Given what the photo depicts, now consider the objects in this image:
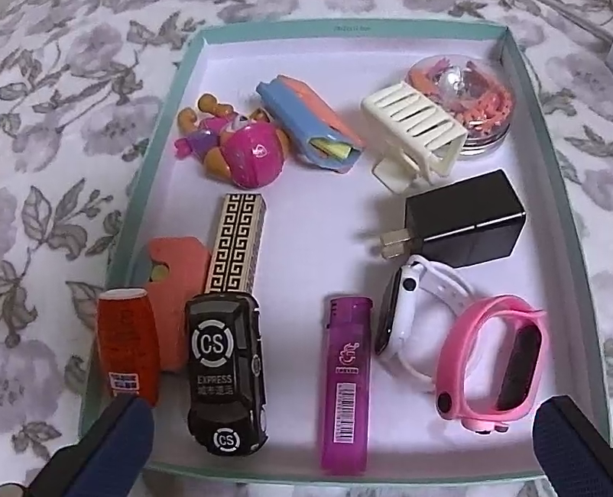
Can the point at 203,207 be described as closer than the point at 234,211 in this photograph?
No

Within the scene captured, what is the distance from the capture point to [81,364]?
0.765 feet

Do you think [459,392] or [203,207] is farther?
[203,207]

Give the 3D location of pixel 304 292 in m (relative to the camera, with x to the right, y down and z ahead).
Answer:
(-0.001, 0.022, 0.238)

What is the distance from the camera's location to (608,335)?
0.207 metres

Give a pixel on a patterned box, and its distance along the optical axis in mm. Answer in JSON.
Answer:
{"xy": [236, 243], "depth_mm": 239}

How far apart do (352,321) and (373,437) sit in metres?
0.054

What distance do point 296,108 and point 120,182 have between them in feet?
0.424

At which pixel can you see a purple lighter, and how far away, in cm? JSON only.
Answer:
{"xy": [347, 388], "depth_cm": 19.9}

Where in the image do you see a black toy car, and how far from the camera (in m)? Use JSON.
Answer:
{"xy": [227, 380], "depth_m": 0.184}

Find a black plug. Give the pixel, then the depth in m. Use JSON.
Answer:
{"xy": [465, 220], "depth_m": 0.202}

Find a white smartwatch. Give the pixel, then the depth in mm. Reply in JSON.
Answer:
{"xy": [412, 308], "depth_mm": 192}

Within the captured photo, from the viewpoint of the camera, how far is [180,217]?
0.271 meters

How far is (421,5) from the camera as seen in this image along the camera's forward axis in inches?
14.42

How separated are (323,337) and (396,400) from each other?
4.6 centimetres

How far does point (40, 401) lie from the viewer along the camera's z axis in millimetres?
223

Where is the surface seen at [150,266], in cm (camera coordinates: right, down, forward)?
(-8.1, 0.9, 23.4)

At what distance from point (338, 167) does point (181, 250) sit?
9.9 centimetres

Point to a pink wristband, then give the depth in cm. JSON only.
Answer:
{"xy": [492, 361], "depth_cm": 20.8}

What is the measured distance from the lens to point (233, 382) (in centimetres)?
18.4

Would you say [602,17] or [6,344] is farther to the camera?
[602,17]

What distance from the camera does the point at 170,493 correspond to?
194 millimetres

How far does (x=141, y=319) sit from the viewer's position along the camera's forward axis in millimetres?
190
